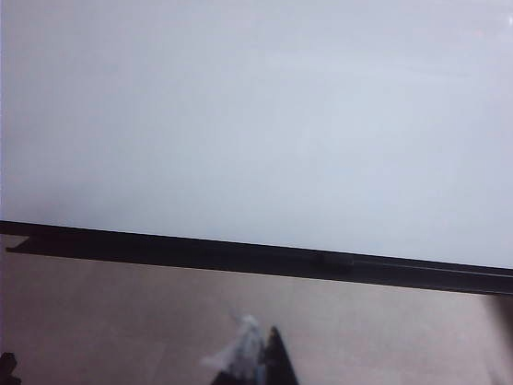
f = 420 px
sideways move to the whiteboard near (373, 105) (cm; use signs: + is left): -6.7
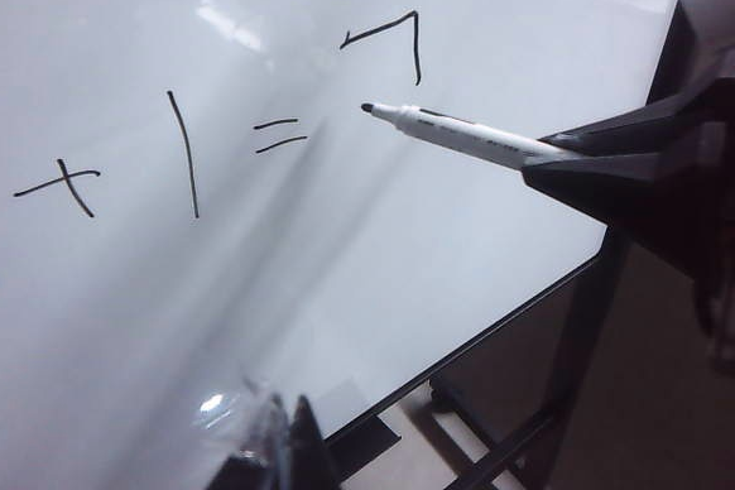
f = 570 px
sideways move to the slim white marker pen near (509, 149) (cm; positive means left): -8.3
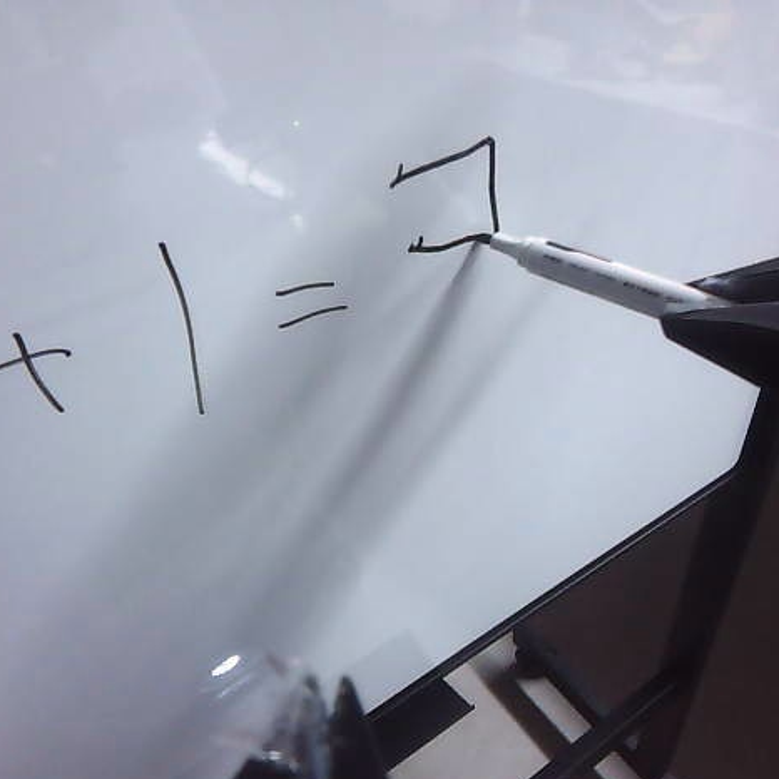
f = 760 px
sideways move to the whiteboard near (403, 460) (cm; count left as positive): -1.0
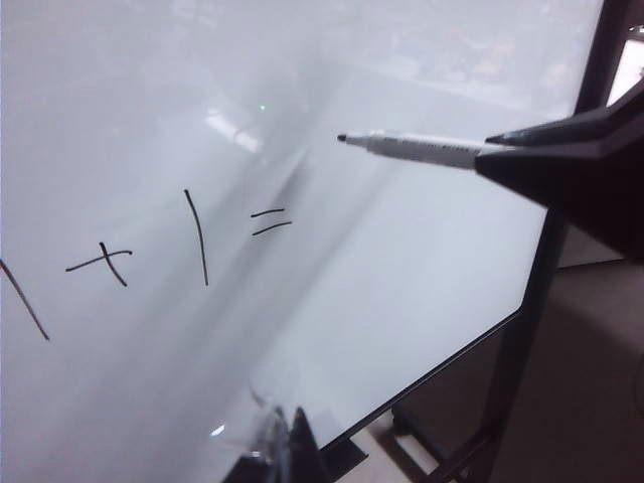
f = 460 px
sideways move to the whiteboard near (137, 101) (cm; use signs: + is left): 8.8
